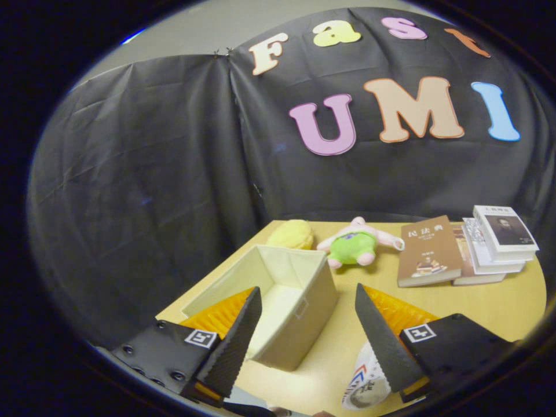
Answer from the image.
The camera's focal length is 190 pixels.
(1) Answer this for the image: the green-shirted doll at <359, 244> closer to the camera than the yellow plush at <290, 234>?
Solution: yes
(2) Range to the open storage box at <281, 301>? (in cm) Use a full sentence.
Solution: The distance between the lens and the open storage box at <281, 301> is 43.2 cm.
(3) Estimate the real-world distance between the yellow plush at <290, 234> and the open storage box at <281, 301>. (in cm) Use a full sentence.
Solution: The distance separating the yellow plush at <290, 234> and the open storage box at <281, 301> is roughly 25.7 cm.
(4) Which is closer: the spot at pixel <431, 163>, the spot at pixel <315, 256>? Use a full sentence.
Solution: Of the spot at pixel <431, 163> and the spot at pixel <315, 256>, the shallower in depth is the spot at pixel <315, 256>.
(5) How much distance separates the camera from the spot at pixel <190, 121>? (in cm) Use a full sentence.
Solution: The camera is separated from the spot at pixel <190, 121> by 81.5 cm.
